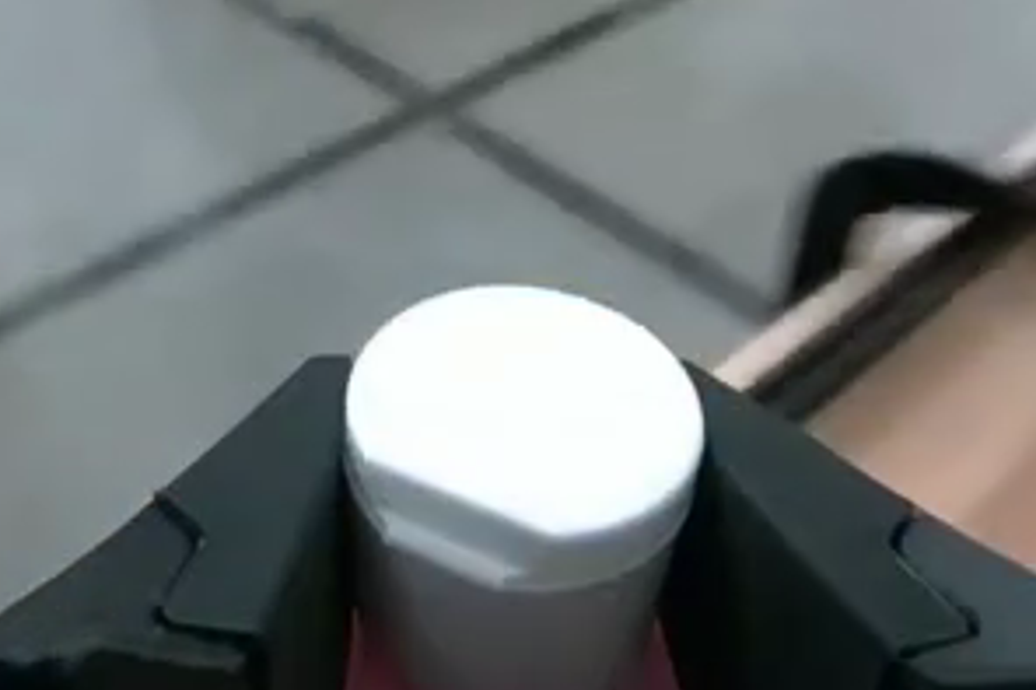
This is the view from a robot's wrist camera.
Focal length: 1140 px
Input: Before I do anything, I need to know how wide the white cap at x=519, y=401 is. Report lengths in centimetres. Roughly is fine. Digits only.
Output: 3
